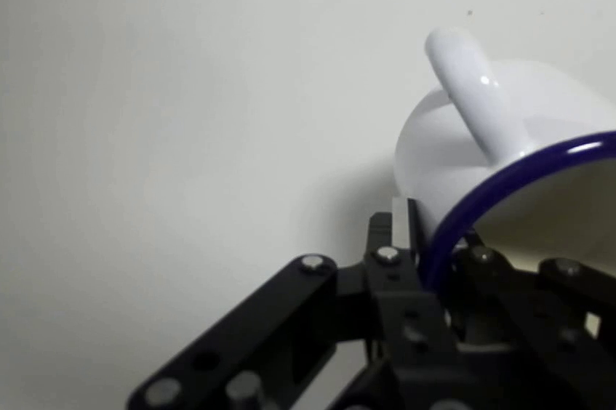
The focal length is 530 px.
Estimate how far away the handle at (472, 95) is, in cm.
14.1
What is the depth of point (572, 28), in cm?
25.4
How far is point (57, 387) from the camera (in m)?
0.376
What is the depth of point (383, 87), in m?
0.268
